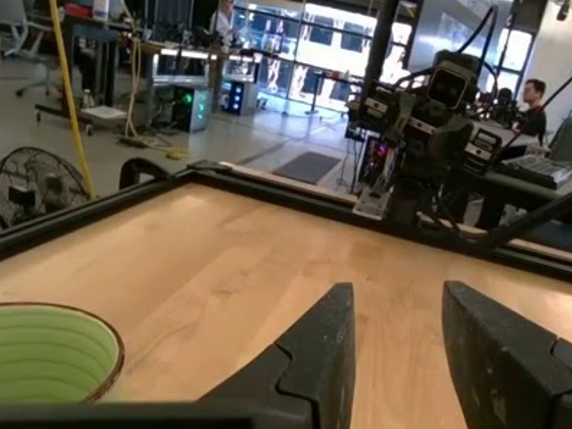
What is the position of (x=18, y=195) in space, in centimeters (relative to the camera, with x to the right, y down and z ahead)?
(-90.1, -6.7, 172.4)

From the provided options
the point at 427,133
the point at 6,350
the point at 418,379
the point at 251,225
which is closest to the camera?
the point at 6,350

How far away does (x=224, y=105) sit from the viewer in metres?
5.365

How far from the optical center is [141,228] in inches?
23.90

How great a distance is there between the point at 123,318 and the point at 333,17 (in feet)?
16.249

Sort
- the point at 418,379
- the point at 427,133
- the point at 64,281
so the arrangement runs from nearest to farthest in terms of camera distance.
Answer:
1. the point at 418,379
2. the point at 64,281
3. the point at 427,133

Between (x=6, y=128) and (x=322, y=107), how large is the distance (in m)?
2.846

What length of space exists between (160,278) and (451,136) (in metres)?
0.370

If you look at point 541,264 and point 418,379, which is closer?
point 418,379

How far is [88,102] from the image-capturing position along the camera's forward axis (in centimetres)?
479.1

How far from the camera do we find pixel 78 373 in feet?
0.772

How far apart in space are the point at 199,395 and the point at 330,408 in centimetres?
30.1

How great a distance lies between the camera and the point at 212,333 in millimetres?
418

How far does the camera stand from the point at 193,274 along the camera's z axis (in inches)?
20.25

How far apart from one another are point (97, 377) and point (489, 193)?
3.549 feet

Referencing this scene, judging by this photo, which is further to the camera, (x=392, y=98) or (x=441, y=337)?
(x=392, y=98)

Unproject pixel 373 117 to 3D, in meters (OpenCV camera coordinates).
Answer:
(0.113, -0.124, 0.585)

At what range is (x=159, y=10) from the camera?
171.29 inches

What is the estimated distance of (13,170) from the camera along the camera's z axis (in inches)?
70.78

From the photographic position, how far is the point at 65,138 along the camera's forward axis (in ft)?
13.505

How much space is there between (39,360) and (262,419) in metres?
0.241

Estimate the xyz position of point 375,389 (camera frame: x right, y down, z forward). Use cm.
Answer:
(7.4, 14.3, 37.4)

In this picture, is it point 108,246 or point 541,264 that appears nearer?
point 108,246
